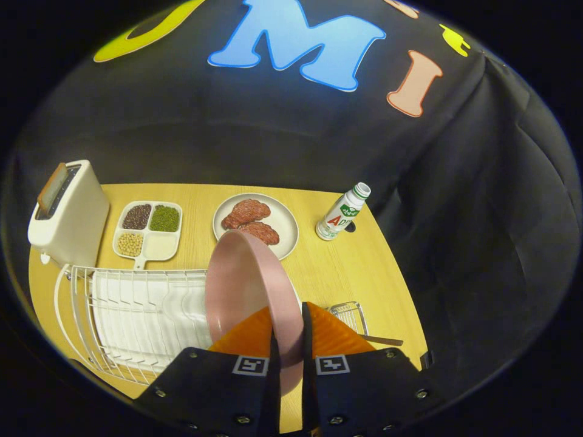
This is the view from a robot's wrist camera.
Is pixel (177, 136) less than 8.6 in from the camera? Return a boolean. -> false
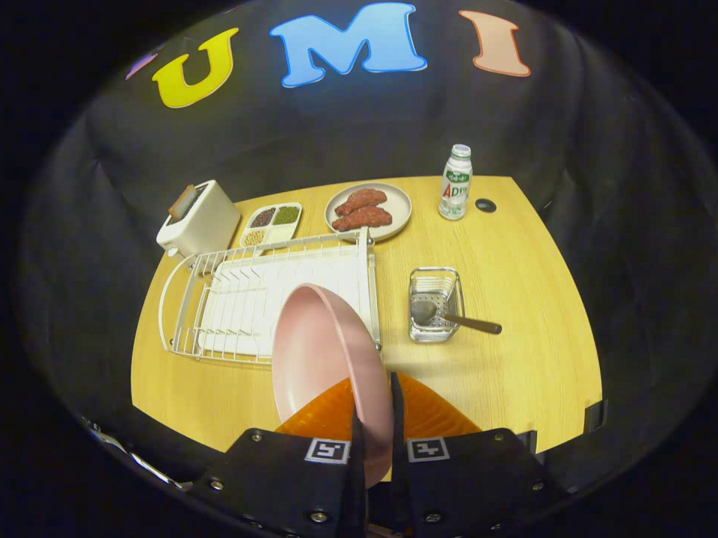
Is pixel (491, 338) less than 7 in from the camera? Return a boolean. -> false
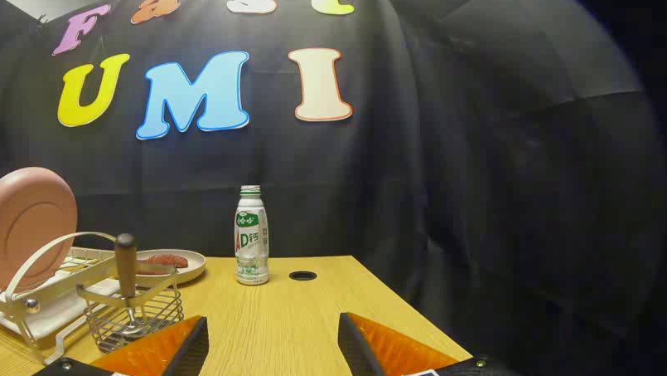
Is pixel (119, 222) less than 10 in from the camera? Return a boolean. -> false
